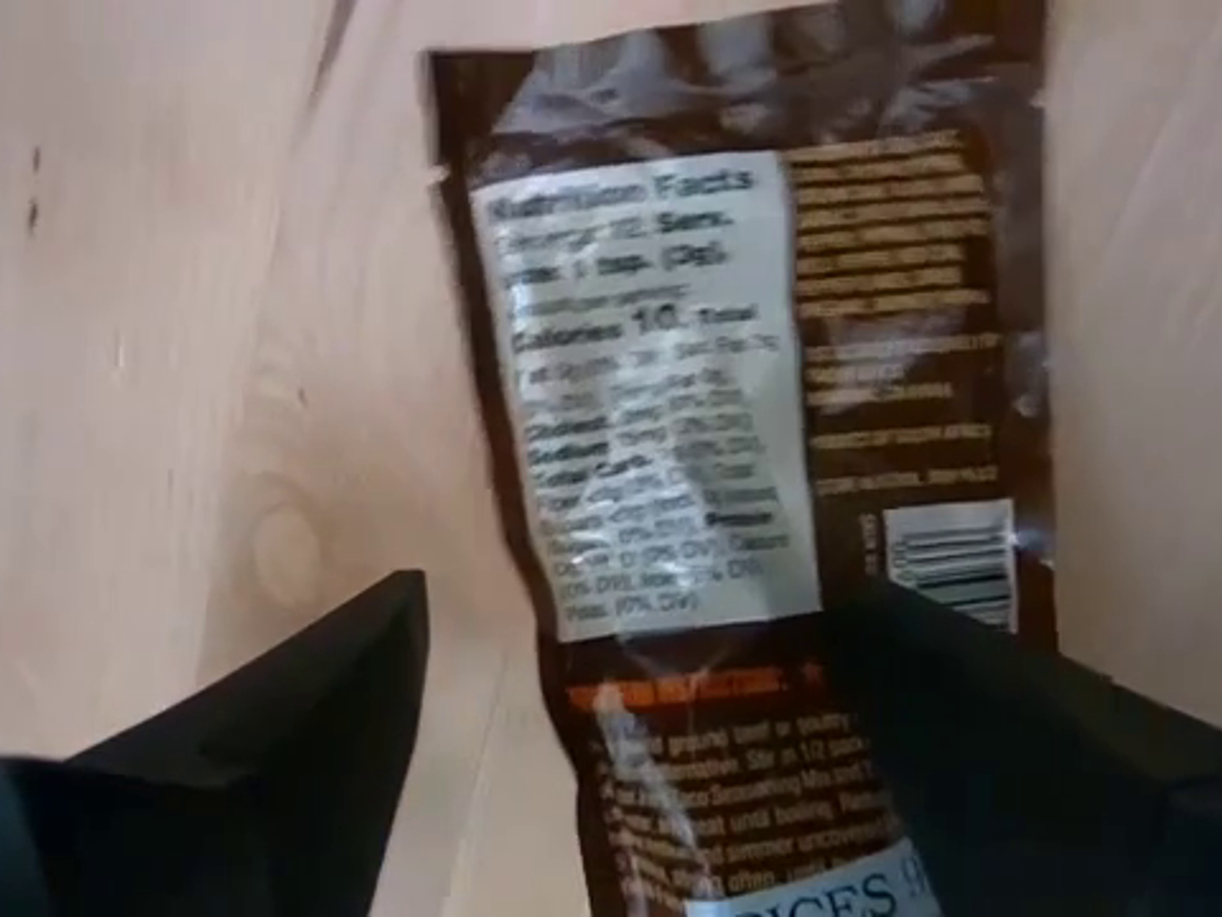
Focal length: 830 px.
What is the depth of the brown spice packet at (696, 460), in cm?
11.3
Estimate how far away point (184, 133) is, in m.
0.11
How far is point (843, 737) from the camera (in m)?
0.10
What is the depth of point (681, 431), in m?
0.11
